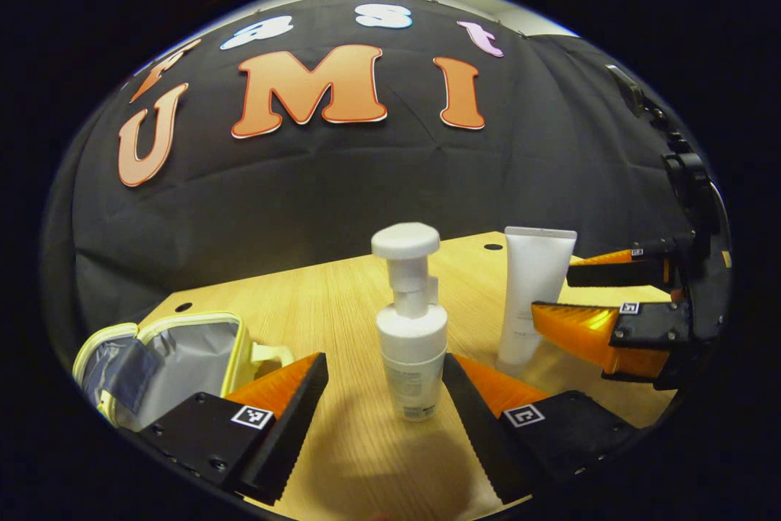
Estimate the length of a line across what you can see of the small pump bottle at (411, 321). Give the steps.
Actual span ≈ 4.0 cm
Edges: (377, 325), (447, 318)
Apparent span = √((447 − 377)² + (325 − 318)²) = 70 px
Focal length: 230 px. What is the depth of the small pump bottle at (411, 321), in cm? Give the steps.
Depth = focal length × actual span ÷ apparent span = 230 × 4.0 ÷ 70 = 13.1 cm
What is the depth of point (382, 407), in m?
0.203
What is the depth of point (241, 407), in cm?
6.4
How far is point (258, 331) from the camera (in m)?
0.348
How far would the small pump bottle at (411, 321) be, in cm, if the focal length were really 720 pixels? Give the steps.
Depth = focal length × actual span ÷ apparent span = 720 × 4.0 ÷ 70 = 41.1 cm
